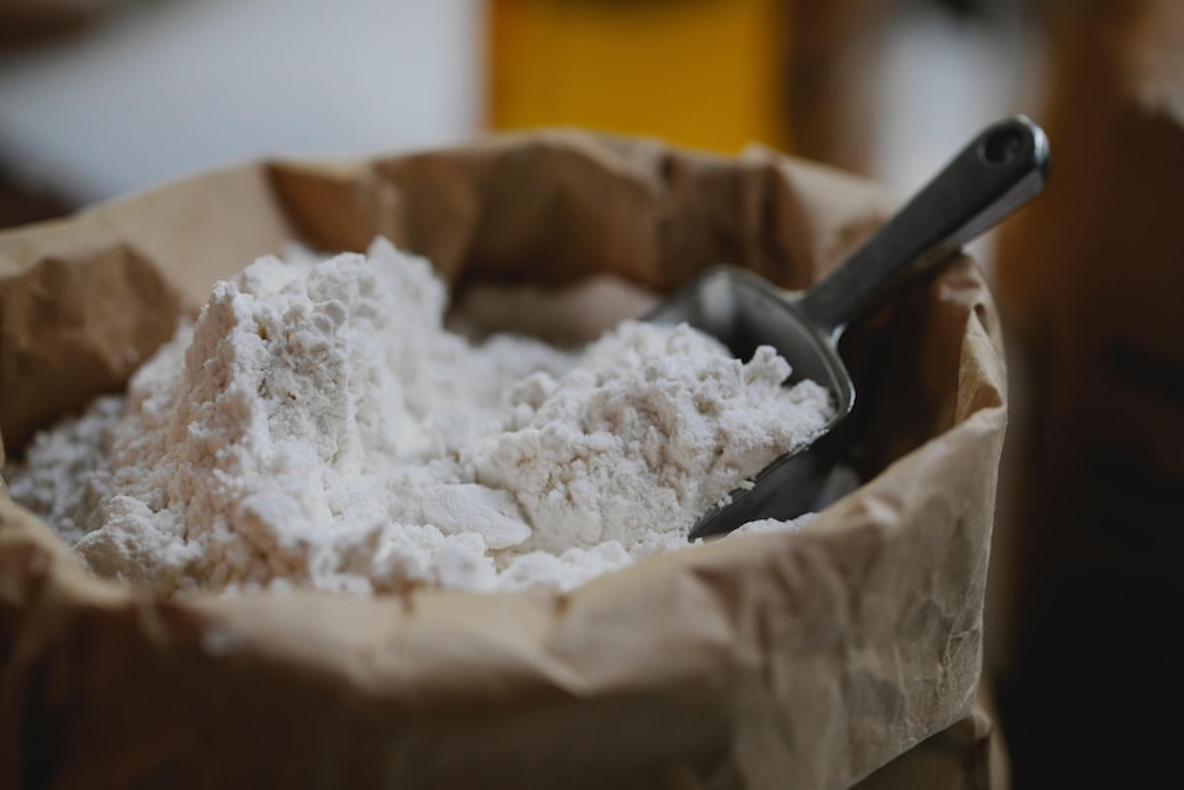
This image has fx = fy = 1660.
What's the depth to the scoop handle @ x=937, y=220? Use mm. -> 543 millimeters
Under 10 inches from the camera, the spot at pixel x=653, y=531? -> Nope
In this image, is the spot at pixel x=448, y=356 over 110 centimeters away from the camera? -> Nope
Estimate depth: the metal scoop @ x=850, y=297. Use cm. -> 55.5 centimeters
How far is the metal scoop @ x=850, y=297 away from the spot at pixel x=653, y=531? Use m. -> 0.117 meters
